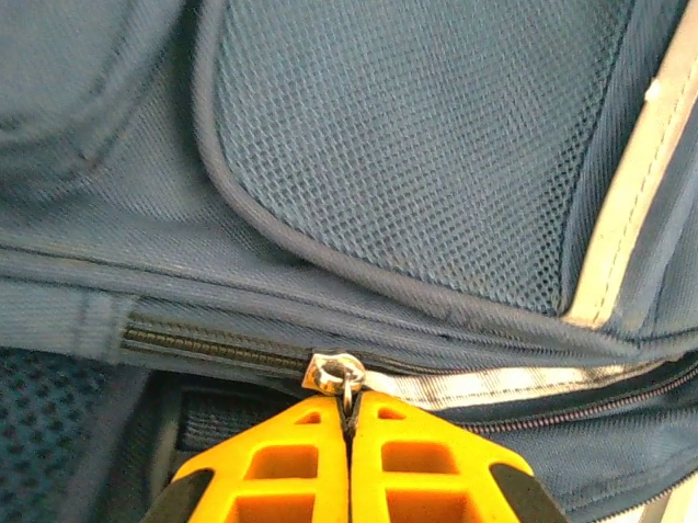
From the camera, how far is the slider at (x=324, y=372)?
=> 89 mm
Give an estimate of the distance between pixel (x=174, y=146) and the slider at (x=324, y=372).
=> 54 mm
Distance of pixel (x=358, y=319) from the lens?
=> 88 mm
How distant is pixel (x=541, y=140) from pixel (x=358, y=319)?
=> 62 mm
Camera-to-pixel (x=594, y=309) range?
=> 102 mm
